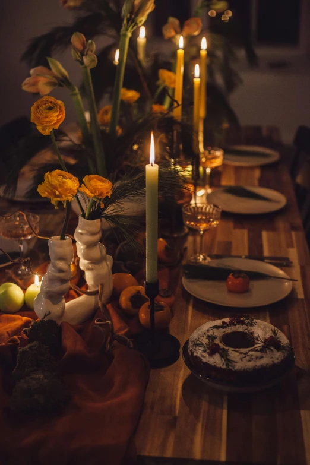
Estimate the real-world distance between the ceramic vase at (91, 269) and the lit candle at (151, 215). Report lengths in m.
0.29 m

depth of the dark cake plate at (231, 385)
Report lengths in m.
1.58 m

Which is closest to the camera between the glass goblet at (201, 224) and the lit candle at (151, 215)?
the lit candle

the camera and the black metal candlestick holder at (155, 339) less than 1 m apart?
no

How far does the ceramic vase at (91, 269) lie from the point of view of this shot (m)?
1.84 m

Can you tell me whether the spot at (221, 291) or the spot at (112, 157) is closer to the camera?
the spot at (221, 291)

